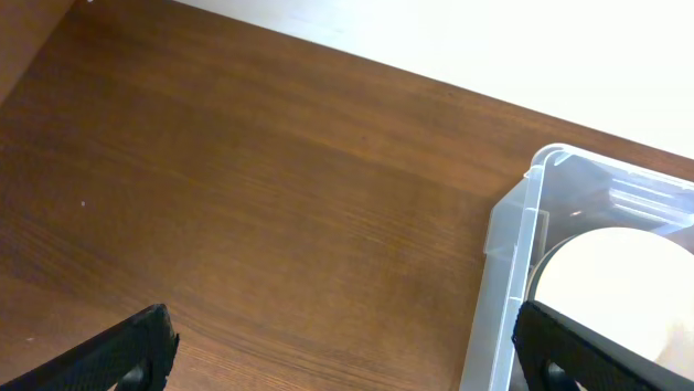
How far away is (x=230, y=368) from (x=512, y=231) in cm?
33.3

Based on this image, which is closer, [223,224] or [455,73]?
[223,224]

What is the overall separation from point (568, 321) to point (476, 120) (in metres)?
0.46

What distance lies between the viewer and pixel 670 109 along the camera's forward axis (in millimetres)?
423

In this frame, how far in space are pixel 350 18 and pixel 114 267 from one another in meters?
0.42

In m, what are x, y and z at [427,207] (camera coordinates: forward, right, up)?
(0.456, 0.103, -0.015)

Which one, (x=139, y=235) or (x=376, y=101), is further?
(x=376, y=101)

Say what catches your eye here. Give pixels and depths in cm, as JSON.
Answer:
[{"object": "pale bowl", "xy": [623, 284], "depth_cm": 39.9}]

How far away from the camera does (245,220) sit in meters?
0.44

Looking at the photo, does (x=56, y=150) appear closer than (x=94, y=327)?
No

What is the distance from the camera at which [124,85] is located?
1.618 ft

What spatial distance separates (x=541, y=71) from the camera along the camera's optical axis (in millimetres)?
436

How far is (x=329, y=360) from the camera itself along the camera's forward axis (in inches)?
15.78

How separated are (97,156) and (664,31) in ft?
2.13

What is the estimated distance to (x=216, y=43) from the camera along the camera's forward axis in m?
0.52

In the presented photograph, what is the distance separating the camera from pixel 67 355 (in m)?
0.07

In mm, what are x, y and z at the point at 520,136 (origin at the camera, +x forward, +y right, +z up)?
(490, 239, 81)

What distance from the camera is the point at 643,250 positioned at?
0.38 m
